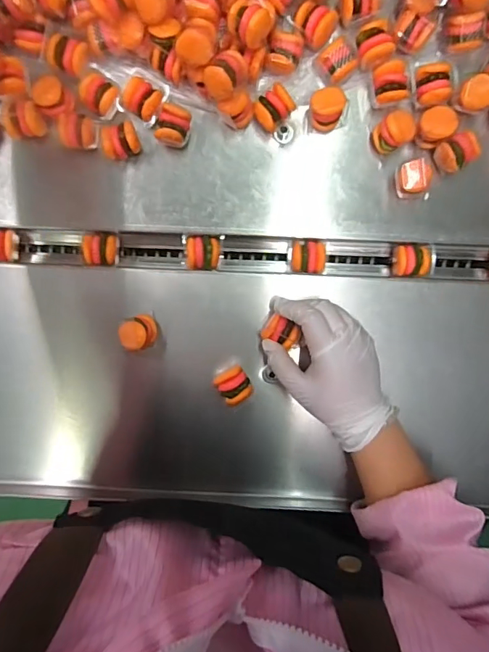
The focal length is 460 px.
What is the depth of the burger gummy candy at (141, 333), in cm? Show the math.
Opposite edges: (117, 333), (159, 333)
Physical span ≈ 4.0 cm
Span in pixels = 159 - 117 = 42 px
Distance = focal length * physical span / span in pixels = 460 * 4.0 / 42 = 43.8 cm
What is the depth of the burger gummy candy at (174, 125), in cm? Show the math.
Opposite edges: (180, 106), (164, 146)
Physical span ≈ 3.9 cm
Span in pixels = sqrt((180 - 164)^2 + (146 - 106)^2) = 43 px
Distance = focal length * physical span / span in pixels = 460 * 3.9 / 43 = 41.7 cm
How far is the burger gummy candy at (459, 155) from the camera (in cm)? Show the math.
Opposite edges: (434, 166), (478, 138)
Physical span ≈ 4.7 cm
Span in pixels = sqrt((478 - 434)^2 + (166 - 138)^2) = 52 px
Distance = focal length * physical span / span in pixels = 460 * 4.7 / 52 = 41.6 cm
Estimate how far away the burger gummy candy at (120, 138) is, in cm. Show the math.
Opposite edges: (99, 142), (141, 142)
Physical span ≈ 3.8 cm
Span in pixels = 141 - 99 = 42 px
Distance = focal length * physical span / span in pixels = 460 * 3.8 / 42 = 41.6 cm
